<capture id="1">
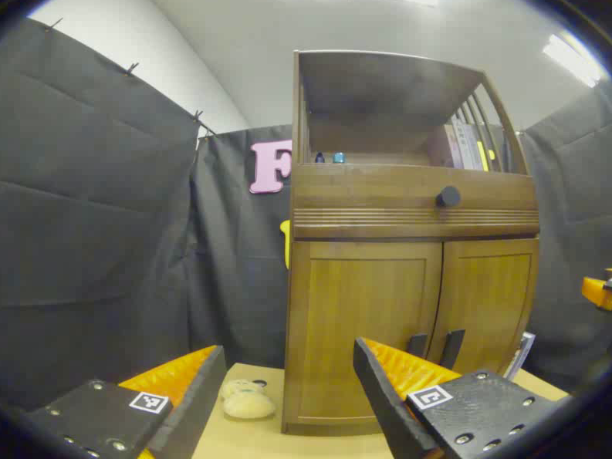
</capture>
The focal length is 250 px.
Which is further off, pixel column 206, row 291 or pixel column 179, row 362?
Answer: pixel column 206, row 291
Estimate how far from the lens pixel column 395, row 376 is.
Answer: roughly 9.4 cm
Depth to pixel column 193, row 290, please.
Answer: roughly 118.4 cm
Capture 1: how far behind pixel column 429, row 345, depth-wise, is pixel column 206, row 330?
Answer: roughly 78.6 cm
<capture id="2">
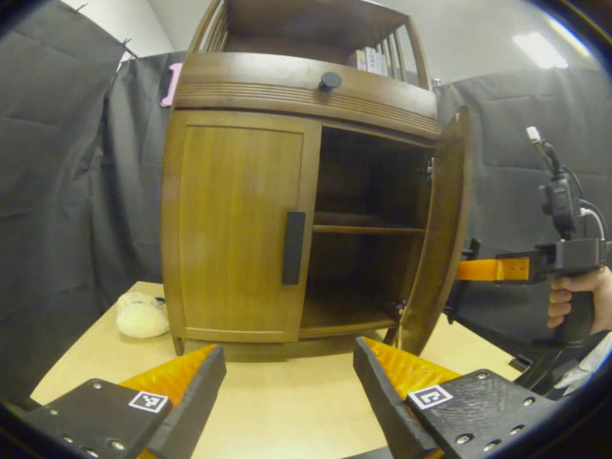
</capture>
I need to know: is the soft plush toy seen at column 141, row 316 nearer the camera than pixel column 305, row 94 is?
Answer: no
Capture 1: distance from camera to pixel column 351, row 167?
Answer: roughly 42.4 cm
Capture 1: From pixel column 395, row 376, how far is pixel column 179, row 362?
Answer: roughly 11.1 cm
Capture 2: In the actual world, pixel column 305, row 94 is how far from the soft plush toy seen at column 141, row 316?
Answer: roughly 73.0 cm
